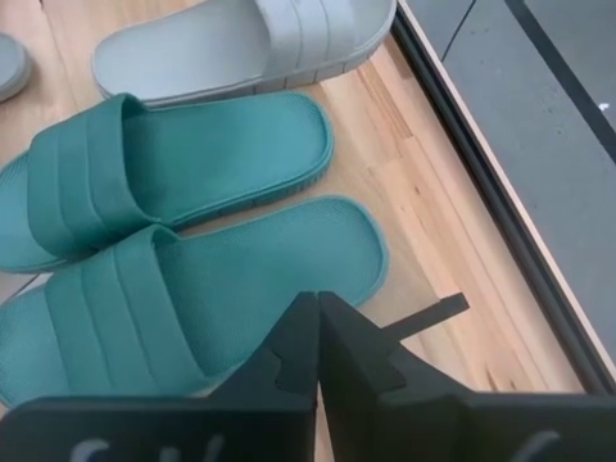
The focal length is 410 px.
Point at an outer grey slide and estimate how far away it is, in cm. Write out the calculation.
Pixel: (230, 49)
Edge pixels: (93, 63), (387, 29)
Size in pixels = √((387 - 93)² + (63 - 29)²) = 296 px
Actual size ≈ 23.4 cm
Depth = focal length × actual size / size in pixels = 410 × 23.4 / 296 = 32.4 cm
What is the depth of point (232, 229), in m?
0.28
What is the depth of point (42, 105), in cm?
51.7
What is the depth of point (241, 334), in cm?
25.8
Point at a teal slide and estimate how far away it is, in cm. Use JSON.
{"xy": [148, 318], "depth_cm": 22.6}
